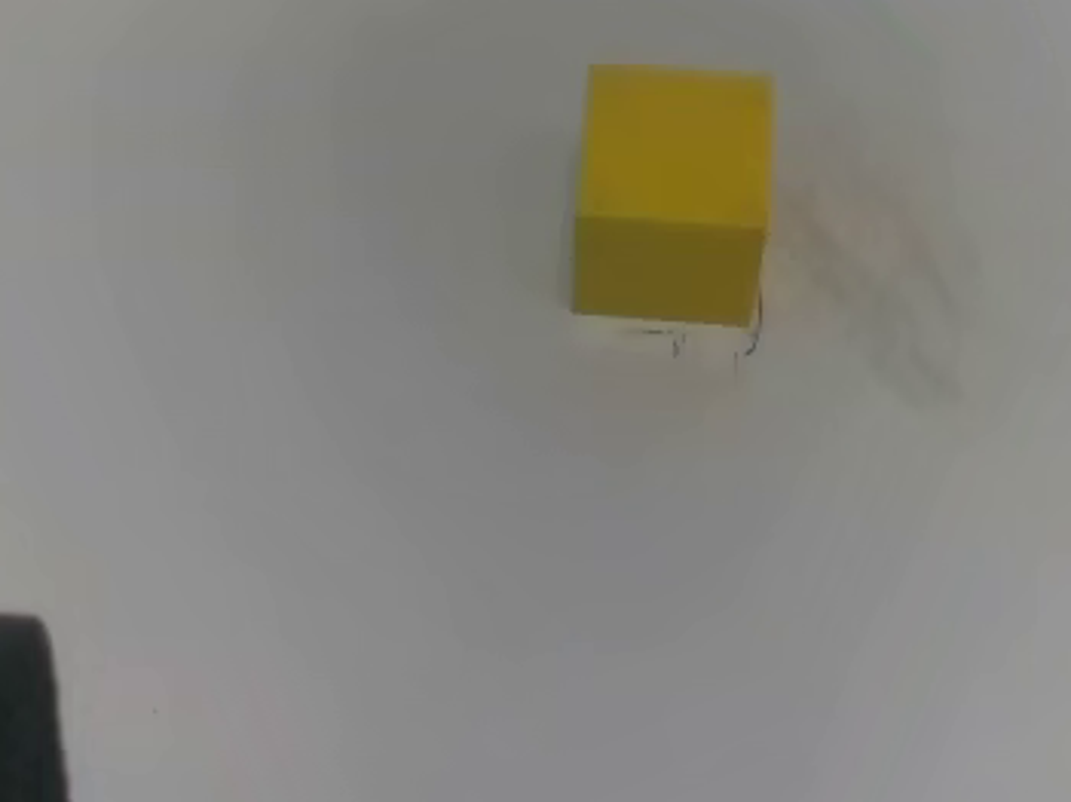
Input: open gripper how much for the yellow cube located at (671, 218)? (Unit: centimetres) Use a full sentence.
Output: The real width of the yellow cube located at (671, 218) is roughly 3.4cm.
